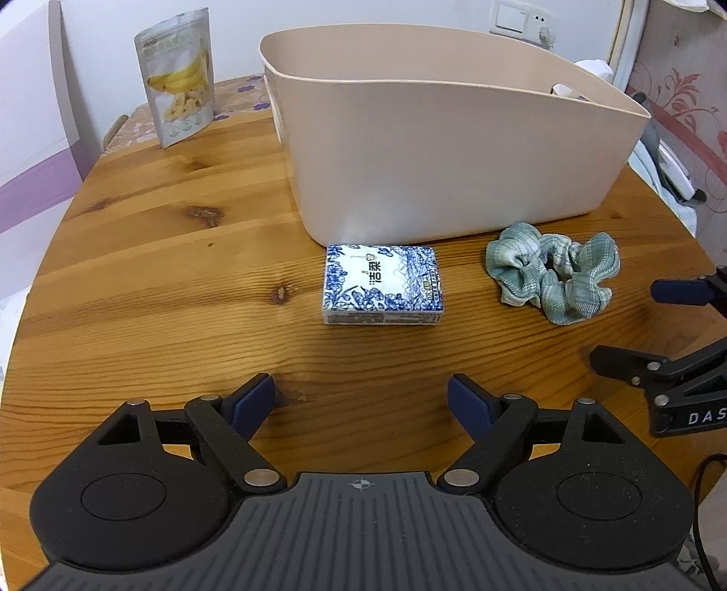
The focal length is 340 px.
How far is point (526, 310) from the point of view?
0.645 feet

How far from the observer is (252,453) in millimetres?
69

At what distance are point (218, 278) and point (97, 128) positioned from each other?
562 mm

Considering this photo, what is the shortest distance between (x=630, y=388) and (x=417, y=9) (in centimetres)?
64.0

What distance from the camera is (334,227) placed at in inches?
7.48

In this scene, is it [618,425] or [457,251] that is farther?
[457,251]

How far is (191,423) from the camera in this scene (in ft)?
0.27

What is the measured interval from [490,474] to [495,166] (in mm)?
160

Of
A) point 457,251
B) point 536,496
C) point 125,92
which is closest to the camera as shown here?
point 536,496

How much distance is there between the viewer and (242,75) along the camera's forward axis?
47.3cm

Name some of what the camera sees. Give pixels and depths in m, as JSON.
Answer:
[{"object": "blue-patterned tissue pack", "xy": [383, 284], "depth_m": 0.179}, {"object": "wooden table", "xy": [159, 291], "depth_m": 0.200}]

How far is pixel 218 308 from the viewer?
19.4 centimetres

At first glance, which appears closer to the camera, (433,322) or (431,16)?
(433,322)

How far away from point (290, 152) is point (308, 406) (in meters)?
0.13

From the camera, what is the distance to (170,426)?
84 millimetres

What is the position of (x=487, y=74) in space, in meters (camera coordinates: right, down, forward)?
(0.141, -0.250, 0.302)

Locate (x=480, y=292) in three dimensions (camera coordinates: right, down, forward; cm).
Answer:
(7.4, -0.4, 20.5)

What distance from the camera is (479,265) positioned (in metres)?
0.22
